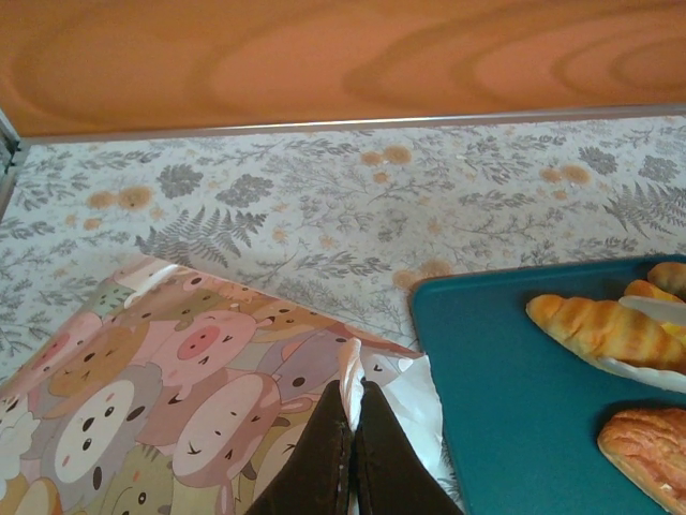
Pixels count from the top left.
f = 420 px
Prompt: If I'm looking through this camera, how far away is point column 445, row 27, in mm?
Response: approximately 574 mm

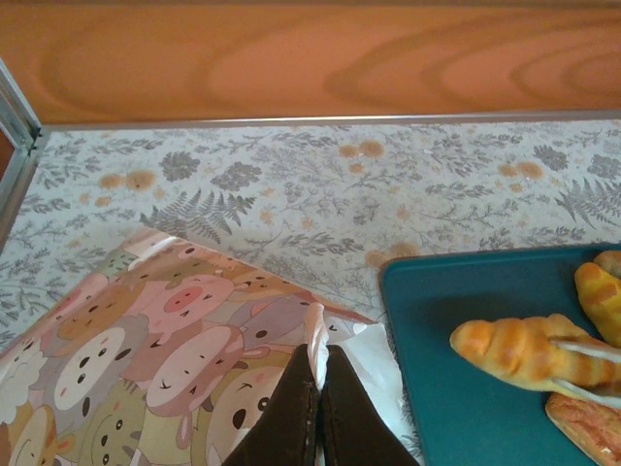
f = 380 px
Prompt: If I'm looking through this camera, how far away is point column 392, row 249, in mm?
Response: approximately 501 mm

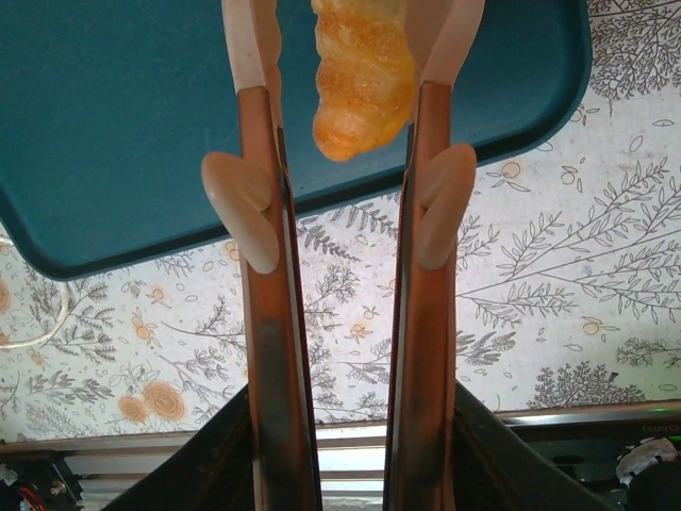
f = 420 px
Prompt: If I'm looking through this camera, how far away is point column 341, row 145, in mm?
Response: approximately 155 mm

